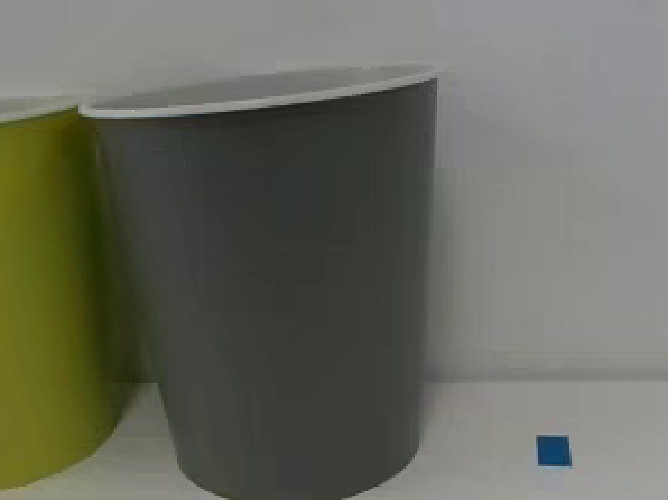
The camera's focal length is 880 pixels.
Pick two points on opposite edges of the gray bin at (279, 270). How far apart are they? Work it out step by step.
Physical size ≈ 15.9 cm
Edge pixels: (141, 309), (423, 269)
Size in the image = √((423 - 141)² + (309 - 269)²) = 285 px
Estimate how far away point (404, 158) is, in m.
0.448
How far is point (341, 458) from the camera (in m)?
0.496
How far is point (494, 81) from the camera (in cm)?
56.2
